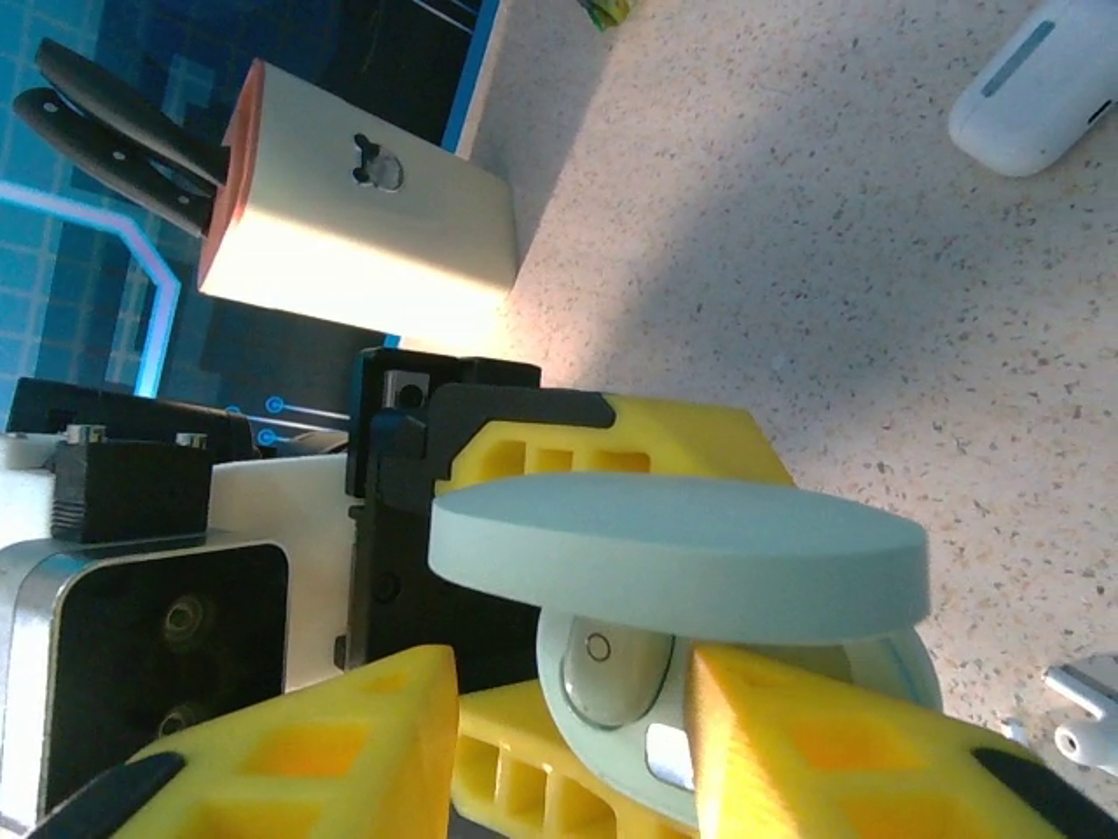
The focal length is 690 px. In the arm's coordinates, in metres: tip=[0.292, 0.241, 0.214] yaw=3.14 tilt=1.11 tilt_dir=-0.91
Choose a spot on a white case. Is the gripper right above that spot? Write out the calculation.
White case: pixel (1031, 79)
Where the gripper would land: (620, 679)
Error right in the picture: about 0.035 m
Error up in the picture: about 0.189 m
Picture right, in the arm's axes = (cos(yaw), sin(yaw)) = (cos(3.14), sin(3.14)) = (-1.000, 0.002)
Picture up, in the arm's axes = (-sin(yaw), cos(yaw)) = (-0.002, -1.000)
Move = error right * picture right + error up * picture up = 0.035 * (-1.000, 0.002) + 0.189 * (-0.002, -1.000) = (-0.035, -0.189) m
New position = tip + move = (0.292, 0.241) + (-0.035, -0.189) = (0.257, 0.052) m
Length of the move = sqrt((-0.035)^2 + (-0.189)^2) = 0.192 m
Lined up (within 0.02 m)? 0.192 >= 0.02, so no
